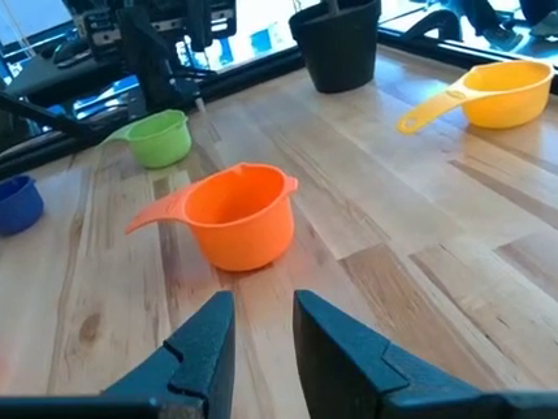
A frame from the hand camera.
(1) Q: fingertip offset to the handle at (458, 95) in gripper frame?
[A] 7.8in right / 1.6in up / 11.9in forward
[B] 7.8in left / 1.6in down / 11.9in forward
[C] 7.8in left / 1.6in up / 11.9in forward
[D] 7.8in right / 1.6in down / 11.9in forward
Solution: A
(2) From the hand camera, give the yellow measuring cup at (501, 93)'s vertical offset from the gripper centerline.
[A] 1.7in up
[B] 1.7in down
Solution: A
(3) how far r the fingers from the orange cup at (233, 207)
[A] 6.8in
[B] 10.5in
[C] 4.4in
[D] 16.2in
Solution: B
(4) how far is the hand from the green plastic measuring cup at (158, 137) at the finger tips
[A] 17.4in
[B] 3.9in
[C] 8.3in
[D] 36.6in
Solution: A
